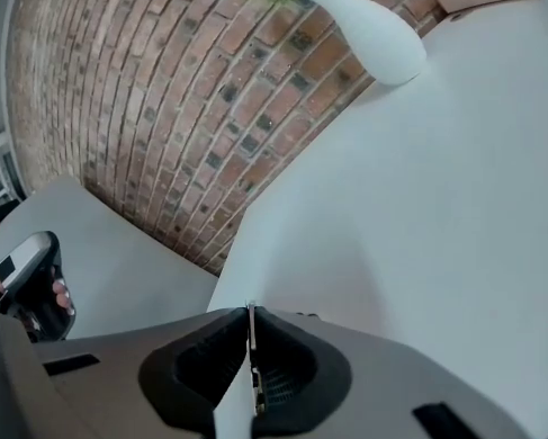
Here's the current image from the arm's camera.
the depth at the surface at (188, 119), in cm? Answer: 38.6 centimeters.
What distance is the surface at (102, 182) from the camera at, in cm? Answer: 53.0 centimeters.
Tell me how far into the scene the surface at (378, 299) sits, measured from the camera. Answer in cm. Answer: 11.7 centimeters.
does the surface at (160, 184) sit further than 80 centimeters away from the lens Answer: No.
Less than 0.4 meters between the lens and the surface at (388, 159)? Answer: Yes.
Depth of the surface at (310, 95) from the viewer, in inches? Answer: 13.5 inches.
